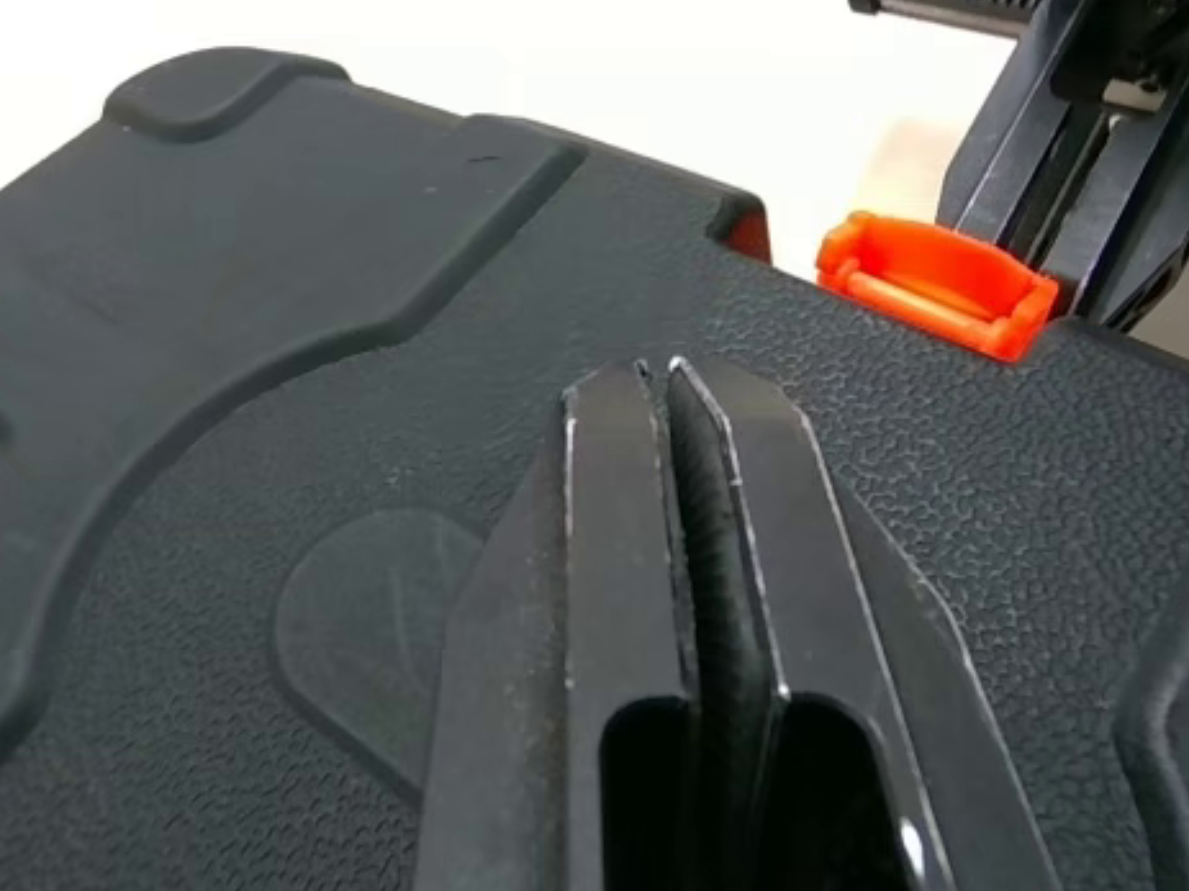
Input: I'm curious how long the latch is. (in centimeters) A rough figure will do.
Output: Approx. 3 centimeters.
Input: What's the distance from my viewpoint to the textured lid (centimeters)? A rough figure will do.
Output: Approx. 11 centimeters.
